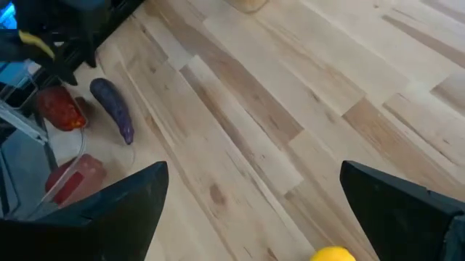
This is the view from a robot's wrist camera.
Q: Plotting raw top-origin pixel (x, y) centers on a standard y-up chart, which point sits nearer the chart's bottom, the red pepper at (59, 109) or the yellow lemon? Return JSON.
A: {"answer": "the red pepper"}
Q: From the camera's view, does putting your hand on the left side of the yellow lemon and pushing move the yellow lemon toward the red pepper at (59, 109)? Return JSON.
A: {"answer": "no"}
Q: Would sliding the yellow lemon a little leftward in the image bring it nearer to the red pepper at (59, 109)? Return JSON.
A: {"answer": "yes"}
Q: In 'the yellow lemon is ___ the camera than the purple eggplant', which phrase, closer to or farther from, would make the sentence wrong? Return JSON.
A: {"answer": "farther from"}
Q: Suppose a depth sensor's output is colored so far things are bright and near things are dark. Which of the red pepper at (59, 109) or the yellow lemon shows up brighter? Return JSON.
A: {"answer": "the red pepper"}
